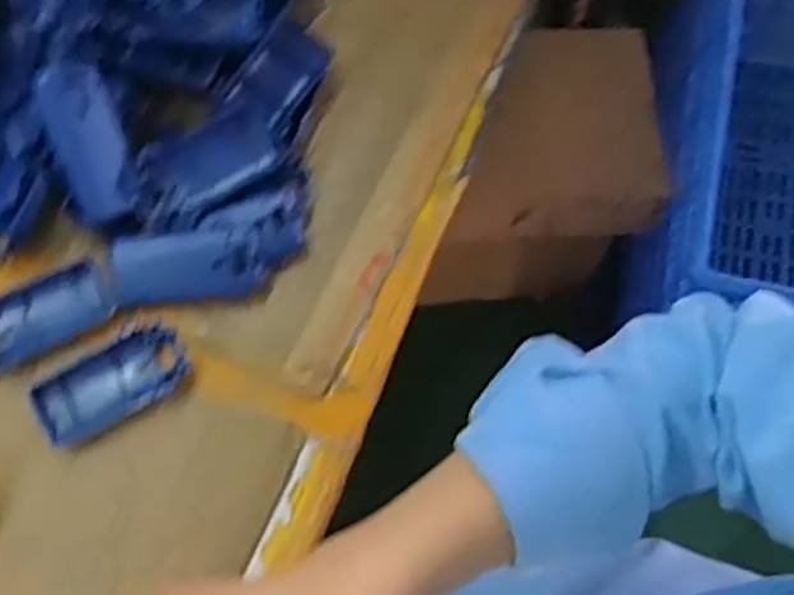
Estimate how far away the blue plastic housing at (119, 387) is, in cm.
51.5
